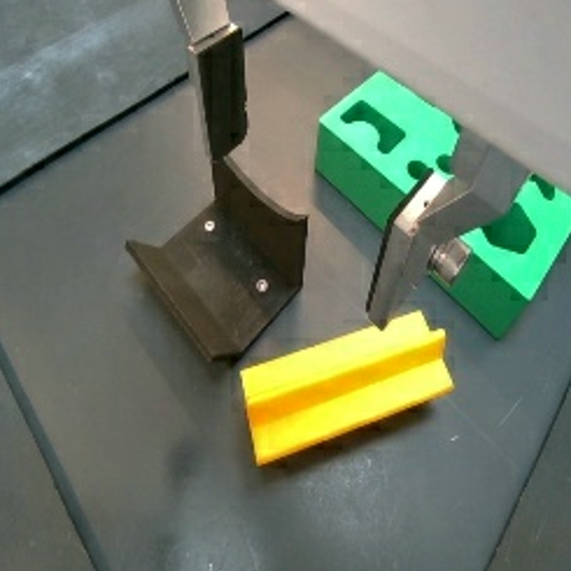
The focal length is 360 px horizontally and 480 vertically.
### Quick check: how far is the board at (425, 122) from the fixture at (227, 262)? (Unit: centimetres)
Roughly 23.3 centimeters.

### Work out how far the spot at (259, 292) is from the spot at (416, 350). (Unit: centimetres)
Roughly 13.9 centimeters.

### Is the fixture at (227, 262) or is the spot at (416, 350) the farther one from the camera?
The fixture at (227, 262).

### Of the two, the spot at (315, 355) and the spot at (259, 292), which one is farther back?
The spot at (259, 292).

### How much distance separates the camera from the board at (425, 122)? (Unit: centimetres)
Roughly 38.0 centimeters.

